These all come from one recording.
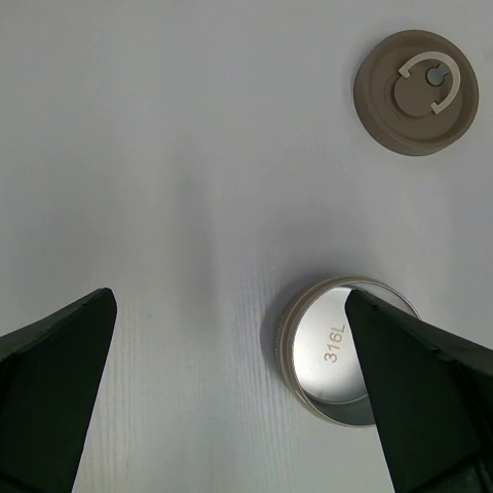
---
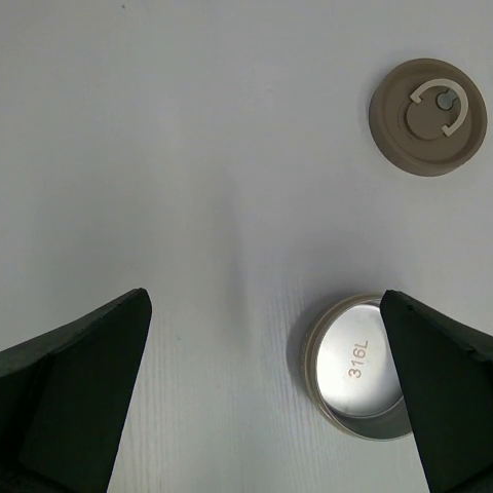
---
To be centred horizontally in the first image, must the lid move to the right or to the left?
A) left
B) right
A) left

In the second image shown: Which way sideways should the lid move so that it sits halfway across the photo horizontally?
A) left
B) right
A) left

